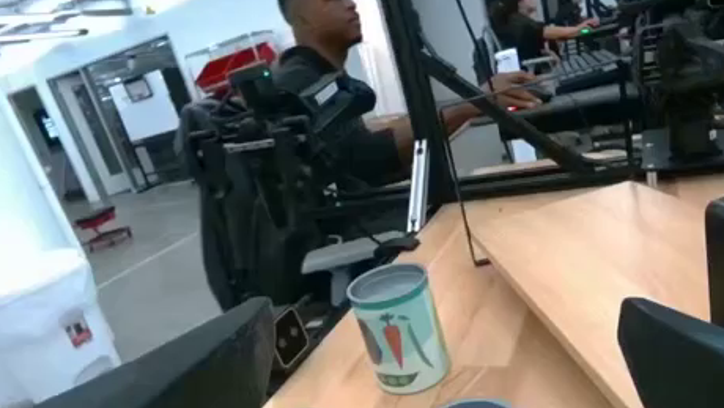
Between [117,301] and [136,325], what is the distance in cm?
53.3

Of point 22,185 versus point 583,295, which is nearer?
point 583,295

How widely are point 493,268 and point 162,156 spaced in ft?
15.38

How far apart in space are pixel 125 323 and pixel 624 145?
2731 millimetres

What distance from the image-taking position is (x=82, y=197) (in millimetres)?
4756

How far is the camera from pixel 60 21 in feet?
14.70

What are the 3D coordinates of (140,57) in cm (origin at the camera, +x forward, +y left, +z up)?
(463.9, 189.3, 125.8)

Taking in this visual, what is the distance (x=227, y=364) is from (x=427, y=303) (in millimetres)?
304

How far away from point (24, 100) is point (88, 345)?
3.12 metres

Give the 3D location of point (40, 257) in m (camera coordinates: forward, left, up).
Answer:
(2.504, 1.497, -0.255)

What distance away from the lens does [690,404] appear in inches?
3.07

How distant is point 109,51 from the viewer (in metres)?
4.61

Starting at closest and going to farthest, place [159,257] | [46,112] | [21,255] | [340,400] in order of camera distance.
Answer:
[340,400], [21,255], [159,257], [46,112]

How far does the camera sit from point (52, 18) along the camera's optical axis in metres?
4.43

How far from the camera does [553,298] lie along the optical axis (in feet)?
1.20

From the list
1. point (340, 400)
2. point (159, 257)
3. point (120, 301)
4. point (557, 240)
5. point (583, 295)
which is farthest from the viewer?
point (159, 257)

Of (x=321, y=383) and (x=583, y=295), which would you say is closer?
(x=583, y=295)

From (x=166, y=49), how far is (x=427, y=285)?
483.1 centimetres

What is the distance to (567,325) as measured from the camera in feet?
1.08

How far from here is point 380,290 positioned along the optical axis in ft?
1.30

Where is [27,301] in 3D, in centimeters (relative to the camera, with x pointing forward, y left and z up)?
(214.6, 133.8, -39.6)

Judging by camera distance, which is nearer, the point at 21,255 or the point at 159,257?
the point at 21,255

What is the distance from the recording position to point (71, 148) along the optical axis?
463.5 cm
